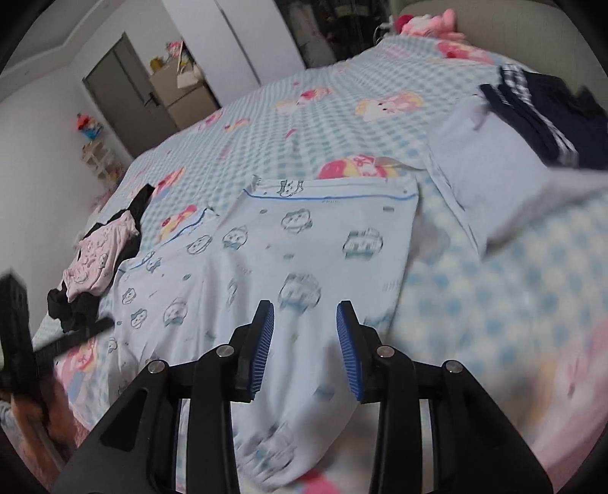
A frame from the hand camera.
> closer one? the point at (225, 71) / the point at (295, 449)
The point at (295, 449)
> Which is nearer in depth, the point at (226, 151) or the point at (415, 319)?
The point at (415, 319)
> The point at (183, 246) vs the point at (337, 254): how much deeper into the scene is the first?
Approximately 11.1 centimeters
